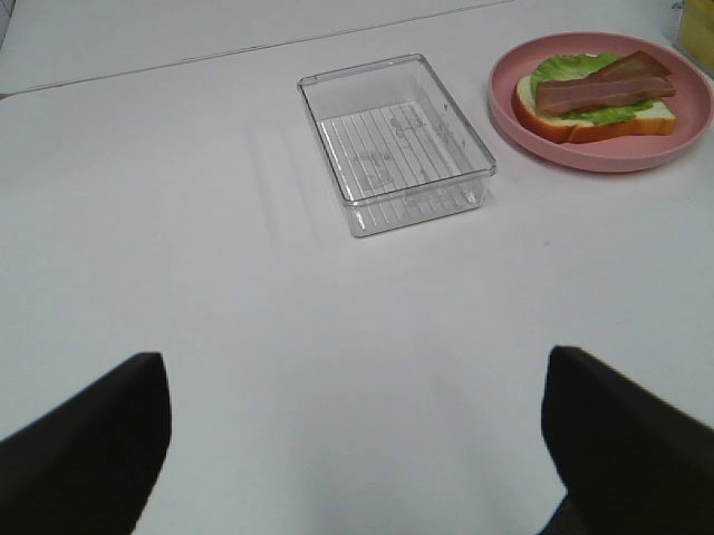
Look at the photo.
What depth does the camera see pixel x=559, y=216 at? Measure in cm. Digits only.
47.8
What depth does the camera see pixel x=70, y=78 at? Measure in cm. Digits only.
65.7
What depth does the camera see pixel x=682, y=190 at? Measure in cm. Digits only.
49.1
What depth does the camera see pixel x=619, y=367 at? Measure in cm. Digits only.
38.3
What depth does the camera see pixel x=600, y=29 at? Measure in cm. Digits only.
67.2
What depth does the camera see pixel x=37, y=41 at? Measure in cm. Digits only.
71.7
